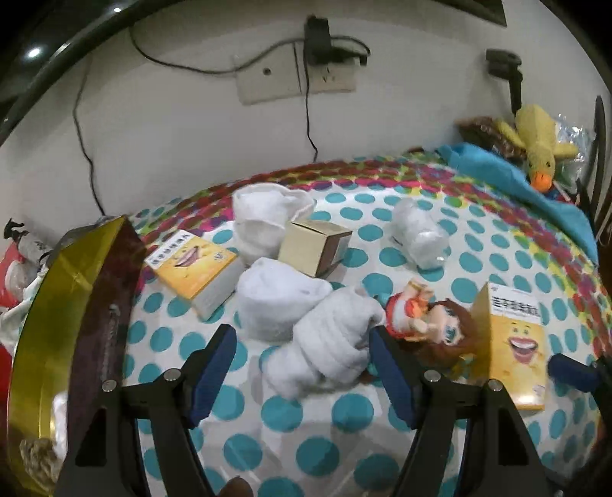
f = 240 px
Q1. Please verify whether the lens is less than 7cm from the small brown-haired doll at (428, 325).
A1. No

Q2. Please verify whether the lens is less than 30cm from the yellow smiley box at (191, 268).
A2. Yes

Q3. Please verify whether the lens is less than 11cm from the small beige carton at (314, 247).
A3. No

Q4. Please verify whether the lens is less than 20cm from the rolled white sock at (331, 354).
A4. Yes

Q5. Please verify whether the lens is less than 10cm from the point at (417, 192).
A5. No

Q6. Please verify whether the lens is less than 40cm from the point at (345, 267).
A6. Yes

